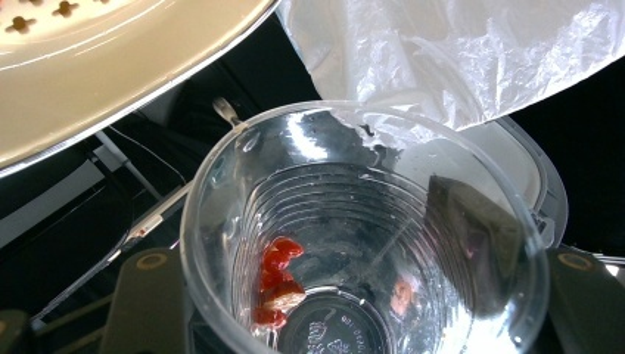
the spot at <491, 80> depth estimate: 6 in.
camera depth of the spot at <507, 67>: 6 in.
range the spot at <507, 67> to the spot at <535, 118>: 11 in.
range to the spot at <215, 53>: 5 in.
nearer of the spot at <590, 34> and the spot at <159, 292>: The spot at <159, 292>.
